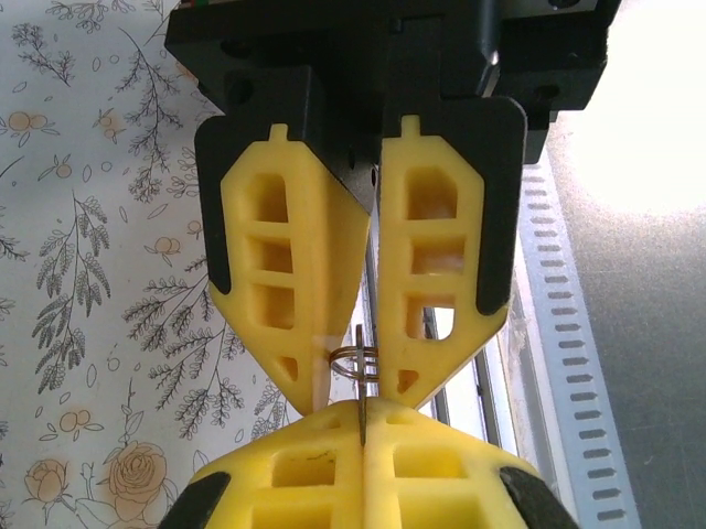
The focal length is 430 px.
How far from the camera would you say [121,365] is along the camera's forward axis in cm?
22.2

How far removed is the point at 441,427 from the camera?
77mm

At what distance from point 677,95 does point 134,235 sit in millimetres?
451

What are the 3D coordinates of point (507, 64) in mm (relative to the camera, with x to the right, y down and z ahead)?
(35, -46, 98)

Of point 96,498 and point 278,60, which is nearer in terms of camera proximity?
point 278,60

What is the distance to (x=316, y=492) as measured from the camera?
0.195 ft

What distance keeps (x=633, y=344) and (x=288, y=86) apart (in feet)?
0.970

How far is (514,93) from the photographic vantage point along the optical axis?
10.5cm

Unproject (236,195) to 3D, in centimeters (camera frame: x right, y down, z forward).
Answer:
(-2.6, -1.5, 9.3)

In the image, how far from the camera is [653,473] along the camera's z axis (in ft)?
0.856

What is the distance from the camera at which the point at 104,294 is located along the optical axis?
9.10 inches

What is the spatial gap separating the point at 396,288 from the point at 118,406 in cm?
19.4

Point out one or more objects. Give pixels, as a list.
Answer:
- key ring (353, 365)

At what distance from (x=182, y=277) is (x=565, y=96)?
0.209 meters

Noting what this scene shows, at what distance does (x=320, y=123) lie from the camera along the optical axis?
0.096 meters

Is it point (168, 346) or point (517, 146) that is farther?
point (168, 346)

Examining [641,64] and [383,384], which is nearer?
[383,384]

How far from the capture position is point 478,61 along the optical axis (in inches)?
3.03
